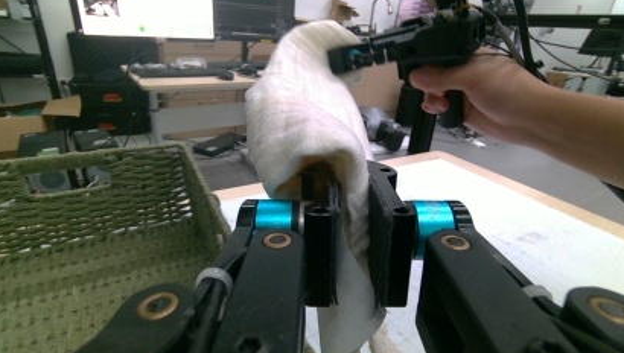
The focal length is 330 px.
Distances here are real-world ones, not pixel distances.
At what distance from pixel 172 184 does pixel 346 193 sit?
0.389 meters

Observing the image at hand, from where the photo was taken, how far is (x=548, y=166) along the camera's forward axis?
2.774 metres

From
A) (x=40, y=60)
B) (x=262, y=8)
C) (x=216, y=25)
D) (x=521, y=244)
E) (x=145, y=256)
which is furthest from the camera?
(x=40, y=60)

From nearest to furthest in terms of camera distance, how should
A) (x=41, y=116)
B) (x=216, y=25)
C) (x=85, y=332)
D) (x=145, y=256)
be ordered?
(x=85, y=332), (x=145, y=256), (x=216, y=25), (x=41, y=116)

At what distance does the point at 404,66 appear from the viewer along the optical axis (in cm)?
30.0

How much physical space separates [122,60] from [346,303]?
2.980 metres

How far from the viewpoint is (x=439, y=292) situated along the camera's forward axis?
0.066m

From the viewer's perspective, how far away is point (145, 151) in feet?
1.338

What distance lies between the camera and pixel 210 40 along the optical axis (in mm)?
1714

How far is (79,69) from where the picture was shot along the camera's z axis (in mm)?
2455

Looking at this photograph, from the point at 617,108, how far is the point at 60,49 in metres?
3.136

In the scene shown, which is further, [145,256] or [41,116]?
[41,116]

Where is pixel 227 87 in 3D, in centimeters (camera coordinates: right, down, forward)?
(-40.0, -42.2, 156.4)

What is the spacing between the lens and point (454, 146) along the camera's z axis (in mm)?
3067

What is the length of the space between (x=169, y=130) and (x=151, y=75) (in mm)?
393

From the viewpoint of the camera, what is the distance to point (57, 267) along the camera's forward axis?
37.1cm

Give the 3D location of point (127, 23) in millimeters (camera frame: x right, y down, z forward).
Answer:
(-887, -734, 1571)

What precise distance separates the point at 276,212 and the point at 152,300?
1.41 inches

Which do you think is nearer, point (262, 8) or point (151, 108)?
point (151, 108)

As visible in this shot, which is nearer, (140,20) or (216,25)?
(140,20)

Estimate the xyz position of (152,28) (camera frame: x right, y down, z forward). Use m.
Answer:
(-0.782, -0.730, 1.612)

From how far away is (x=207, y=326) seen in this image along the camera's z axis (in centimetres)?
5.6

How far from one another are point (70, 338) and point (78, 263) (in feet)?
0.354
